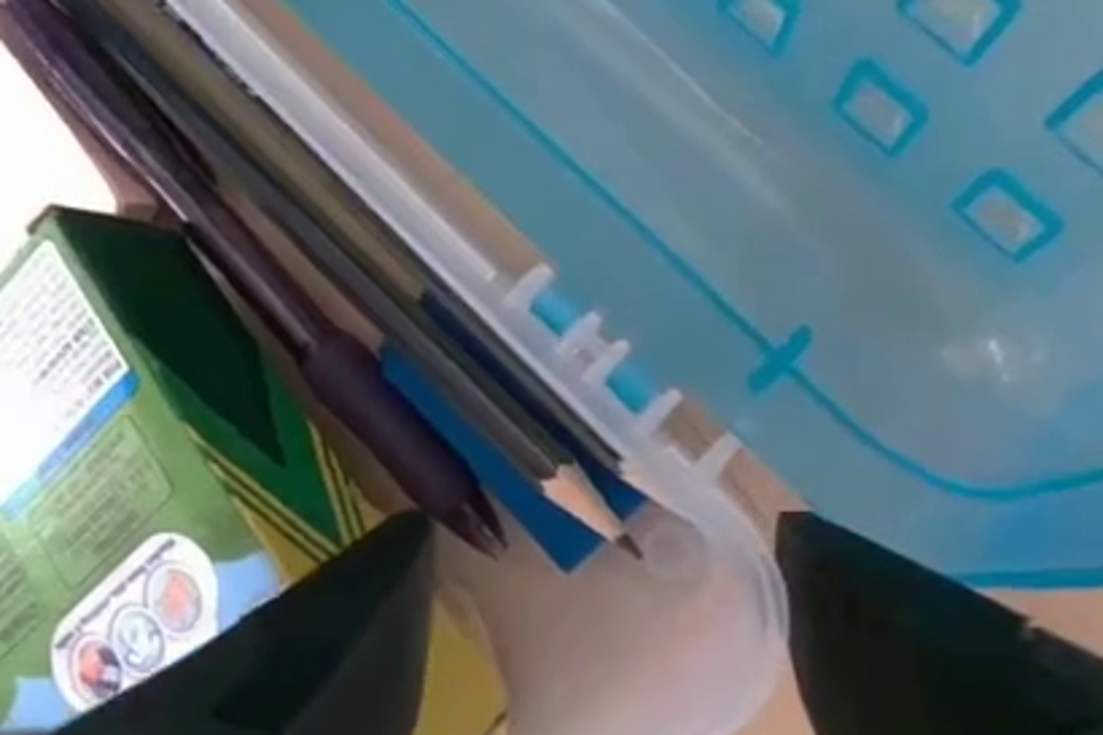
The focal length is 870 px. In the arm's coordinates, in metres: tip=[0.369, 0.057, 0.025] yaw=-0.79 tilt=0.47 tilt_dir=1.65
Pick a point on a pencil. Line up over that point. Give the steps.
Pencil: pixel (259, 300)
Going straight down, the gripper lands at: (660, 509)
Error right in the picture ≈ -0.062 m
Error up in the picture ≈ 0.032 m
Picture right, in the arm's axes = (cos(yaw), sin(yaw)) = (cos(-0.79), sin(-0.79)) = (0.704, -0.710)
Picture up, in the arm's axes = (-sin(yaw), cos(yaw)) = (0.710, 0.704)
Move = error right × picture right + error up × picture up = -0.062 × (0.704, -0.710) + 0.032 × (0.710, 0.704) = (-0.021, 0.067) m
Goal = tip + move = (0.369, 0.057) + (-0.021, 0.067) = (0.348, 0.124) m
Length of the move = √((-0.021)² + 0.067²) = 0.070 m
Lined up before the move (within 0.02 m)? 0.070 ≥ 0.02, so no
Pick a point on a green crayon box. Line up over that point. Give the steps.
Green crayon box: pixel (30, 502)
Going straight down, the gripper lands at: (660, 509)
Error right in the picture ≈ -0.084 m
Error up in the picture ≈ 0.002 m
Picture right, in the arm's axes = (cos(yaw), sin(yaw)) = (cos(-0.79), sin(-0.79)) = (0.704, -0.710)
Picture up, in the arm's axes = (-sin(yaw), cos(yaw)) = (0.710, 0.704)
Move = error right × picture right + error up × picture up = -0.084 × (0.704, -0.710) + 0.002 × (0.710, 0.704) = (-0.058, 0.061) m
Goal = tip + move = (0.369, 0.057) + (-0.058, 0.061) = (0.311, 0.118) m
Length of the move = √((-0.058)² + 0.061²) = 0.084 m
Lined up before the move (within 0.02 m)? 0.084 ≥ 0.02, so no
